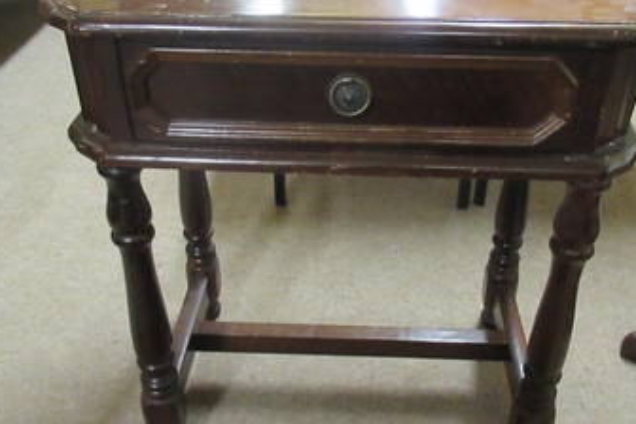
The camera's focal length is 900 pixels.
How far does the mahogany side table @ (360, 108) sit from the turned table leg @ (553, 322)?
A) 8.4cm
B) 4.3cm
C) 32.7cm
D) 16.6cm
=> C) 32.7cm
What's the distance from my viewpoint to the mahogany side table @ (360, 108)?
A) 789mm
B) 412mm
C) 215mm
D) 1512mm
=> A) 789mm
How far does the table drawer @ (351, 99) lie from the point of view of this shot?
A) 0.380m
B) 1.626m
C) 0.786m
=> C) 0.786m
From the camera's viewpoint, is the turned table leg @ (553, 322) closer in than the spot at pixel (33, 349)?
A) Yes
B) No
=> A) Yes
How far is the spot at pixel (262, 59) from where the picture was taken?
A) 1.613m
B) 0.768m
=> B) 0.768m
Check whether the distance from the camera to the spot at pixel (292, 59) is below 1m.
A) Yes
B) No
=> A) Yes
